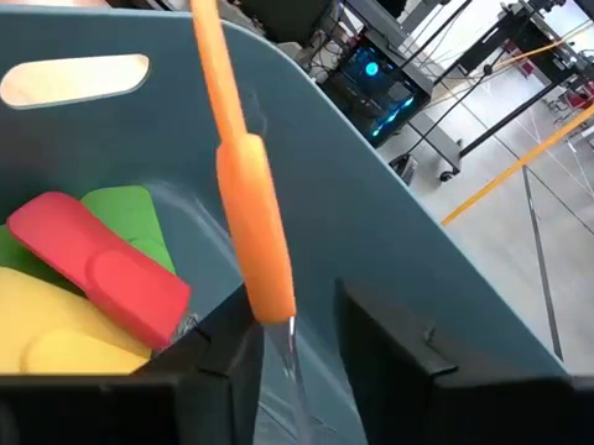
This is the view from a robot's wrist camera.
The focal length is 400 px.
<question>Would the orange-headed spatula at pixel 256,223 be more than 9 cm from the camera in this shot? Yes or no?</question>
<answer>No.</answer>
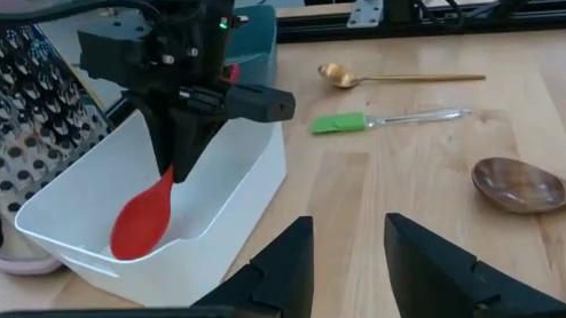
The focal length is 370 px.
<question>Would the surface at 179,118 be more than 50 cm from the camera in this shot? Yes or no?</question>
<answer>No.</answer>
